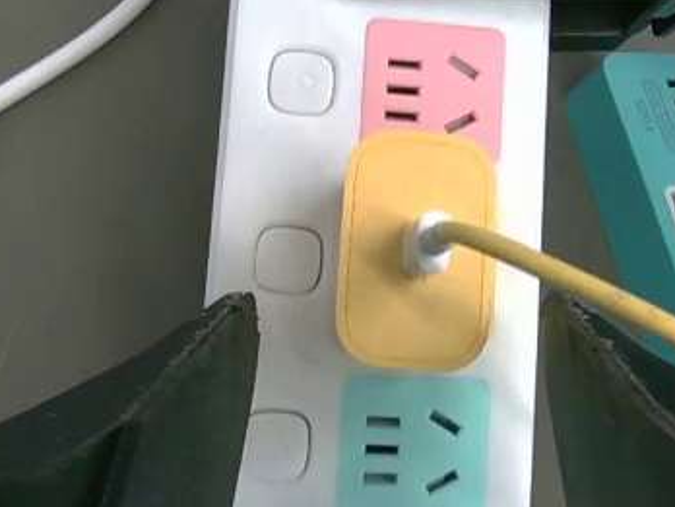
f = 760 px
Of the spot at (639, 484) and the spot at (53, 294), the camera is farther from the spot at (53, 294).
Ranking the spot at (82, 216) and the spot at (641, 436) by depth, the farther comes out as the spot at (82, 216).
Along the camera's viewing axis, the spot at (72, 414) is 4 in out.
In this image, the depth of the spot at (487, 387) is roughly 7 in.
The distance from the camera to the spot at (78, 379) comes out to 9 in.
